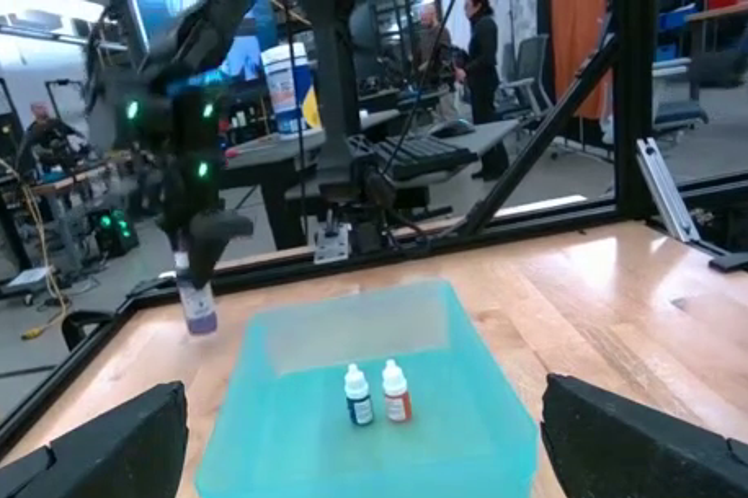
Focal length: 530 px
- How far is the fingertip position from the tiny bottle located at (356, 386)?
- About 30.5 cm straight-line.
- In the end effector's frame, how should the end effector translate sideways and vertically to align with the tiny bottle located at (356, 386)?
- It's 2.4 cm right and 14.8 cm down in the gripper's frame.
